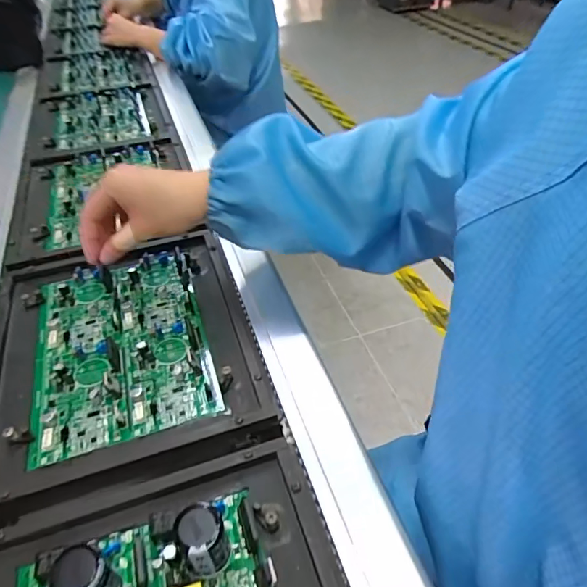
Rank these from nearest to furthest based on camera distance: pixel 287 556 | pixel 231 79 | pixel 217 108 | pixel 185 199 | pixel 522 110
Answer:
1. pixel 522 110
2. pixel 287 556
3. pixel 185 199
4. pixel 231 79
5. pixel 217 108

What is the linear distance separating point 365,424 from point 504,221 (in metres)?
1.040

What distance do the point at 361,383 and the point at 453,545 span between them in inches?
39.20

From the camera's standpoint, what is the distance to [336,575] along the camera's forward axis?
0.283 metres

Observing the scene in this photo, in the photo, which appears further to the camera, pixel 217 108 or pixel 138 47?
pixel 217 108

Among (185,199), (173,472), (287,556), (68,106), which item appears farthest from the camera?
(68,106)

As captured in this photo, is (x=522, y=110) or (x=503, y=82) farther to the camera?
(x=503, y=82)

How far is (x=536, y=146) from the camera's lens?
0.246 m

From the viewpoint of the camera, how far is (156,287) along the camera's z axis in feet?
1.606

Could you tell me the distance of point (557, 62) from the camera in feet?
0.815

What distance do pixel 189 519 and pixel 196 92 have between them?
112.1 cm

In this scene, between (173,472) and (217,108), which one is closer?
(173,472)

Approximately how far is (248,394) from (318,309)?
104.6 cm

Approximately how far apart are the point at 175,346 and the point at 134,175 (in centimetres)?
15.9

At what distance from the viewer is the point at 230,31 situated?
96.2cm

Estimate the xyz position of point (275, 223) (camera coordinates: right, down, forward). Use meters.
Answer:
(-0.016, -0.065, 0.424)

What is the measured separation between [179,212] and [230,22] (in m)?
0.727

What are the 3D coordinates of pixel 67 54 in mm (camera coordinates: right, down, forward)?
(-530, -559, 1076)

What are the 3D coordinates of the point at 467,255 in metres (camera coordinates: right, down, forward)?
(0.108, -0.024, 0.284)

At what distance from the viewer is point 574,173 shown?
22.2cm

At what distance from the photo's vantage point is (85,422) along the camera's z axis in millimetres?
374

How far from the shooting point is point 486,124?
363 millimetres

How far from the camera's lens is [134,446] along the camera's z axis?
35.6 cm
